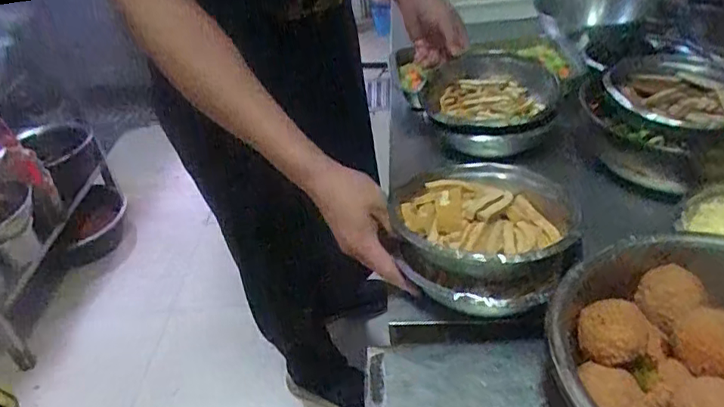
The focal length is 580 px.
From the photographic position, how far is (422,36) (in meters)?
1.035

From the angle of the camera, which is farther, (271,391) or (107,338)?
(107,338)

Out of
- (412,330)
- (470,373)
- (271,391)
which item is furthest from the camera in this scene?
(271,391)

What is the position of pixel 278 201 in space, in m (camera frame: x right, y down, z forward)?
(-0.152, -0.003, 1.053)

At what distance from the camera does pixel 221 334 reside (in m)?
1.602

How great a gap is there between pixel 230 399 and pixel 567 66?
110.5 centimetres

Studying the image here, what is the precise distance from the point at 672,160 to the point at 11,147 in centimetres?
161.1

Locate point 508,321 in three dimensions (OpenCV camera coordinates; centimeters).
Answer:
(15.3, 12.2, 59.9)

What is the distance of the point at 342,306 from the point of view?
4.631 ft

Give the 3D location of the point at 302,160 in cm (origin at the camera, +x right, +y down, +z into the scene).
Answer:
(-6.5, -4.7, 63.4)

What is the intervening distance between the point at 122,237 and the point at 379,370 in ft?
4.628

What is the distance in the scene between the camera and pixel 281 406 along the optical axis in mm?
1405

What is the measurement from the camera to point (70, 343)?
174.6 centimetres

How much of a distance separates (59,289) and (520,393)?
1.639 metres

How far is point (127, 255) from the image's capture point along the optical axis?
71.34 inches

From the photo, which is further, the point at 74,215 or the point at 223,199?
the point at 74,215

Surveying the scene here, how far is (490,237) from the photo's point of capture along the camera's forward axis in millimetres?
613

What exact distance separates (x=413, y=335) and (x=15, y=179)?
4.653 feet

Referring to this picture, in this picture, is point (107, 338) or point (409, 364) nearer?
point (409, 364)

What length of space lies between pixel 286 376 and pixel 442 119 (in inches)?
32.46

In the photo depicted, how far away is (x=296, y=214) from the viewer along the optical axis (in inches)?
43.39

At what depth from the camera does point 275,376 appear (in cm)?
143.1

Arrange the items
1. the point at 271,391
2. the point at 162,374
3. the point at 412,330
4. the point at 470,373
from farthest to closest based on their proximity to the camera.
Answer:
the point at 162,374 → the point at 271,391 → the point at 412,330 → the point at 470,373
